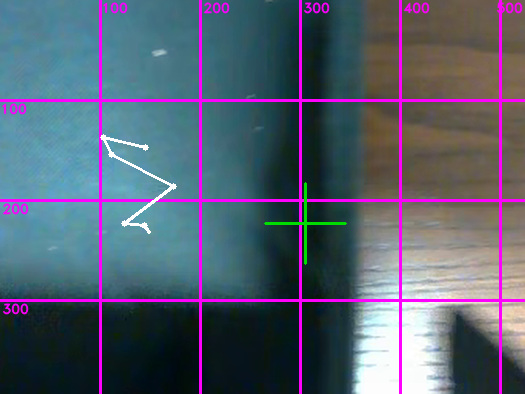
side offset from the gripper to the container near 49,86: 6.8 centimetres left
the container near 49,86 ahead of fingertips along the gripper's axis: 5.5 centimetres
